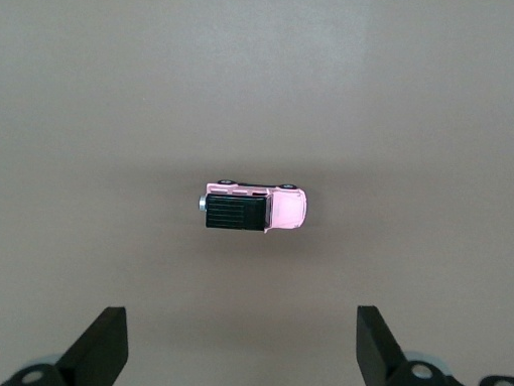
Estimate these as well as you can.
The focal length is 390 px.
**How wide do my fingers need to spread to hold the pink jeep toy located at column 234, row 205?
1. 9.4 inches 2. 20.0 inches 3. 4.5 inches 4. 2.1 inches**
4

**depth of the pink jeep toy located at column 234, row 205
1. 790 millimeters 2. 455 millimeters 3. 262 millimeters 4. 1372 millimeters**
2

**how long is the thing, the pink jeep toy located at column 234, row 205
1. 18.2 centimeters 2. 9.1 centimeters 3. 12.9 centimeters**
3

